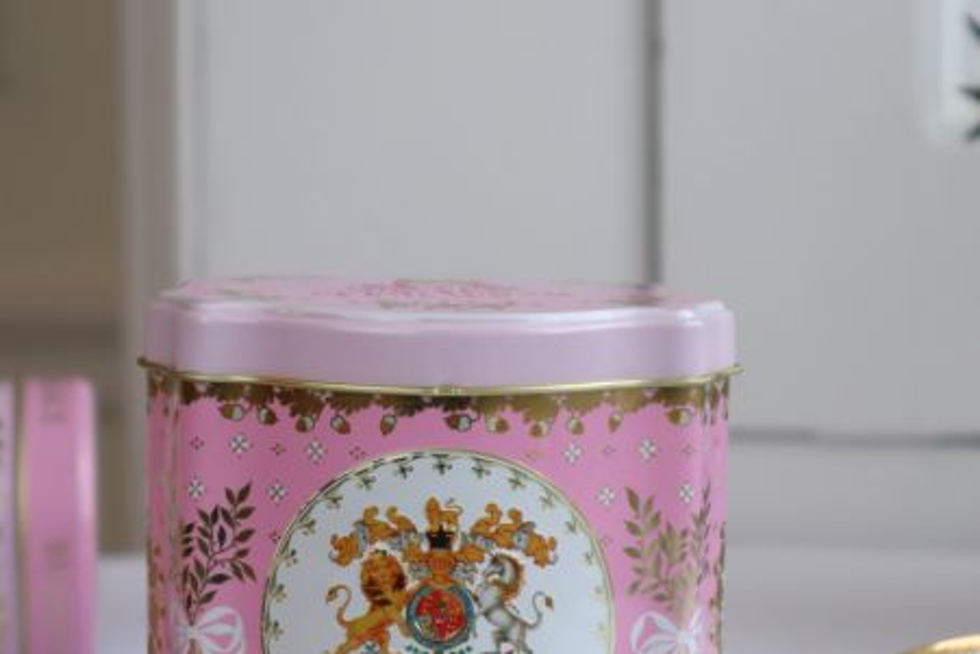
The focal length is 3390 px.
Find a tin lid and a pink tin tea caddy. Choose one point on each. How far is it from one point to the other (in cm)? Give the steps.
Tin lid: at (437, 333), depth ≈ 65.2 cm
Pink tin tea caddy: at (435, 570), depth ≈ 65.3 cm
Difference in the image plane ≈ 4.6 cm
Depth difference = 65.3 − 65.2 = 0.1 cm
Distance = √(difference in the image plane² + depth difference²) = √(4.6² + 0.1²) = 4.6 cm
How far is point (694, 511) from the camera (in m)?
0.678
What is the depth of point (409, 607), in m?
0.654
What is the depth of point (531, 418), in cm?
65.8
